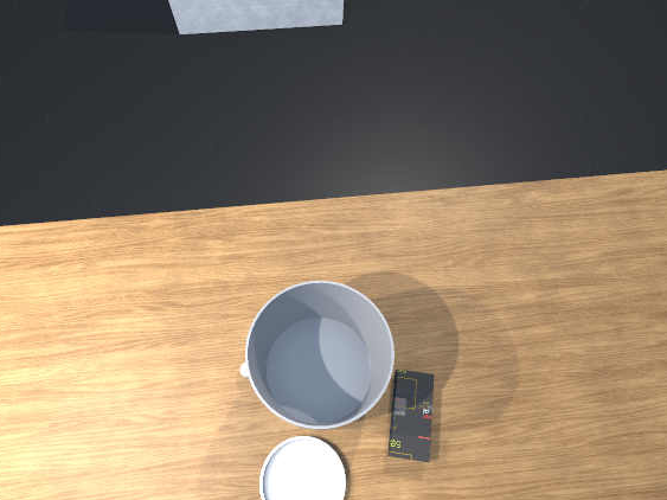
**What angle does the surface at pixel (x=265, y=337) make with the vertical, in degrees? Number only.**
4

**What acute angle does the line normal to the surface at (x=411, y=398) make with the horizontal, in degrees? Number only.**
90

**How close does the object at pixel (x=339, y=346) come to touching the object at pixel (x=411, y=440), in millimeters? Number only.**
35

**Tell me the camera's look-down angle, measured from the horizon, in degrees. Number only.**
65

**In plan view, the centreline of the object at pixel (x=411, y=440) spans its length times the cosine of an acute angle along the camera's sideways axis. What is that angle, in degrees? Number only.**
82

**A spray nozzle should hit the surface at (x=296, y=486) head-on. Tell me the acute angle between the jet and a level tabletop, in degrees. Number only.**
90

